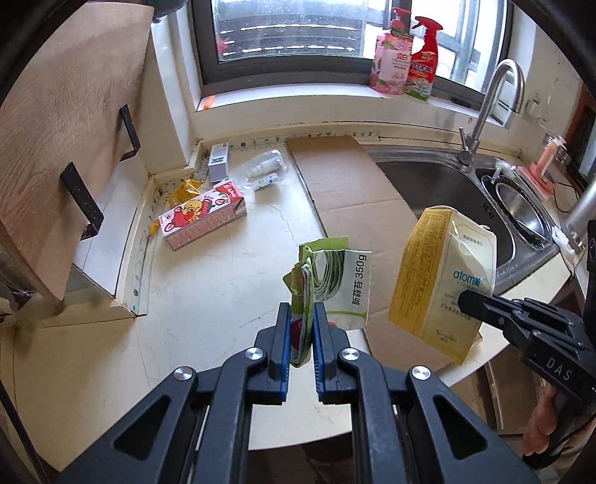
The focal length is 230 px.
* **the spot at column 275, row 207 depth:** 37.2 cm
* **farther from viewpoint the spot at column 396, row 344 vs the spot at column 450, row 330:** the spot at column 396, row 344
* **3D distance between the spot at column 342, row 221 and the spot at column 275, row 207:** 11.3 cm
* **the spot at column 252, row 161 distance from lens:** 43.5 cm
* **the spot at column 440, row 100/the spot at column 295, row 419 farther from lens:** the spot at column 440, row 100
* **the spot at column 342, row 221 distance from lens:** 34.5 cm
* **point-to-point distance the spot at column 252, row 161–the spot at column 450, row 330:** 43.5 cm
